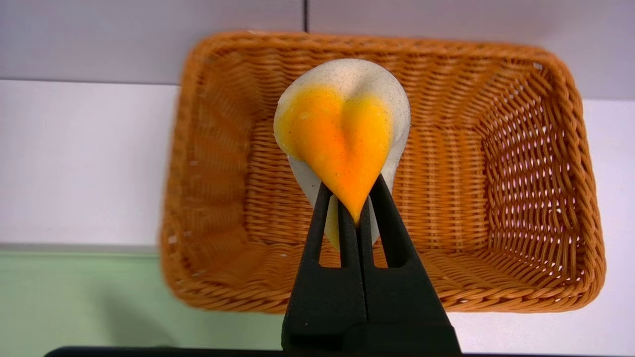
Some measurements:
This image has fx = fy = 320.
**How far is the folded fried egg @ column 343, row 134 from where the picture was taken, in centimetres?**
10.0 cm

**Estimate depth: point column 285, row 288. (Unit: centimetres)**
20.8 cm

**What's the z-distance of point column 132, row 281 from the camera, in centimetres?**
28.0 cm

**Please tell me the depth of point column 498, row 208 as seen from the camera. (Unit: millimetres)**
289 mm

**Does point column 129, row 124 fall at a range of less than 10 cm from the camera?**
no

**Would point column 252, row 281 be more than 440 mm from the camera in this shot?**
no

